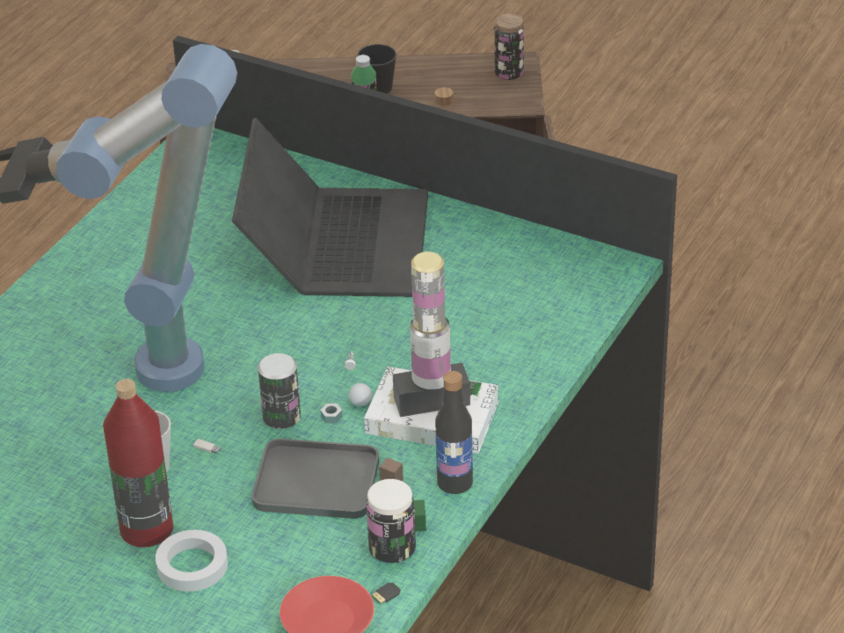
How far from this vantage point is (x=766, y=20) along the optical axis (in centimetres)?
640.3

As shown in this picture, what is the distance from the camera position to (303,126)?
4.371 m

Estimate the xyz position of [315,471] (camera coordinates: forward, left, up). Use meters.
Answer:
(3.706, 0.179, -0.260)

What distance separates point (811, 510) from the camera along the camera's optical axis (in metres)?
4.861

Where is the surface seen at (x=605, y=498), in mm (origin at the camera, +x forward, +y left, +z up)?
(4582, -379, -376)

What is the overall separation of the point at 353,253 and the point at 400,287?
0.440 feet

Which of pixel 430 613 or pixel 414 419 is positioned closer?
pixel 414 419

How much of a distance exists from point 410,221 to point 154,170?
0.546m

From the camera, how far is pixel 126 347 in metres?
3.972

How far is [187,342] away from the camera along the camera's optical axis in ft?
12.875

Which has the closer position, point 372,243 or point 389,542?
point 389,542

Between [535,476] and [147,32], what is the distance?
2375 millimetres

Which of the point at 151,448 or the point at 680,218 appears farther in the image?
the point at 680,218

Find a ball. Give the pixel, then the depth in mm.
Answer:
(360, 395), 3807 mm

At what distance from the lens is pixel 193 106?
346.7 cm

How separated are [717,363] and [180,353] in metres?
1.782

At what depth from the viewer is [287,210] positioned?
415.6 cm

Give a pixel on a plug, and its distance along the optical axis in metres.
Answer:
(206, 446), 3.754 metres

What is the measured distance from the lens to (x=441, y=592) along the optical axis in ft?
15.417
